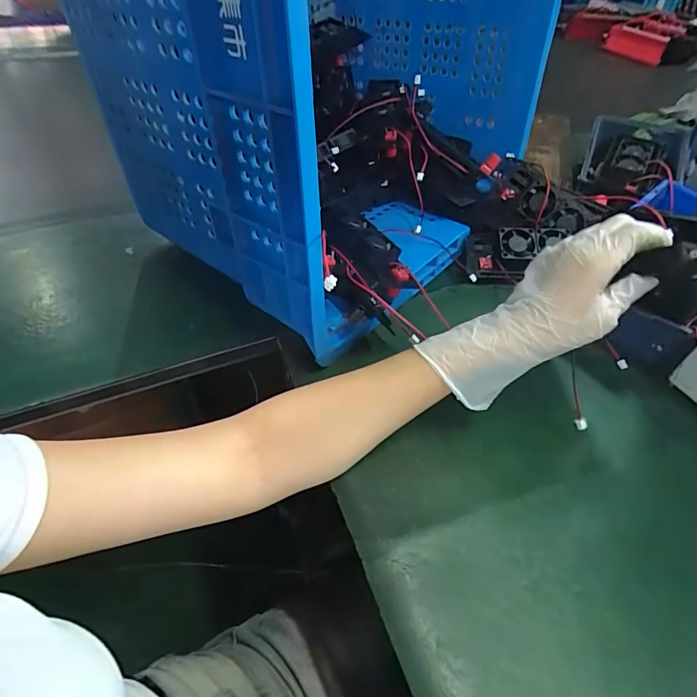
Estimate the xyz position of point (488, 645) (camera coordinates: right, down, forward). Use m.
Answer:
(0.086, 0.182, 0.269)

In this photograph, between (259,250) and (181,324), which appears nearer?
(259,250)

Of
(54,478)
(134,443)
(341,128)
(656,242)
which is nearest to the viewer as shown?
(54,478)

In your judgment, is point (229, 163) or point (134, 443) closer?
point (134, 443)

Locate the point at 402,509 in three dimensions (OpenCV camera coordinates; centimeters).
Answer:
(3.9, 11.8, 32.1)

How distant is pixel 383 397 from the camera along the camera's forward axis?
326 mm

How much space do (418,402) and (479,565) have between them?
0.118 meters

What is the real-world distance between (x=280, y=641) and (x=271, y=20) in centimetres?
49.4

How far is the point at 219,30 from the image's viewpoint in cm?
27.1

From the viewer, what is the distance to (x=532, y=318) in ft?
1.023

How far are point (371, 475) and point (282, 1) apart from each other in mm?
299

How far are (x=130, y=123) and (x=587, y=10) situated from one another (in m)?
1.654

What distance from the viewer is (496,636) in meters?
0.273

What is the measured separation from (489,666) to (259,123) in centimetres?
36.9

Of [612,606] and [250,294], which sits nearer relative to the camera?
[612,606]

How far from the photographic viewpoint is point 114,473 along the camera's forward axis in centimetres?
25.0

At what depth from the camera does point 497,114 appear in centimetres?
53.7

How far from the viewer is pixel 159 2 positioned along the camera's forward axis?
293 mm

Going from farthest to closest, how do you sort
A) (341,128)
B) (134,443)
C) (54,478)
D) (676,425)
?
(341,128), (676,425), (134,443), (54,478)

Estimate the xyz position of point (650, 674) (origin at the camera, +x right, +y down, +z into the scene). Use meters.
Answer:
(0.182, 0.197, 0.265)

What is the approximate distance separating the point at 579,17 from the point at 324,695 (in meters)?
1.871

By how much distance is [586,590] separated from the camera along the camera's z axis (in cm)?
29.6

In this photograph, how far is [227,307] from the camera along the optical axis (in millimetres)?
444
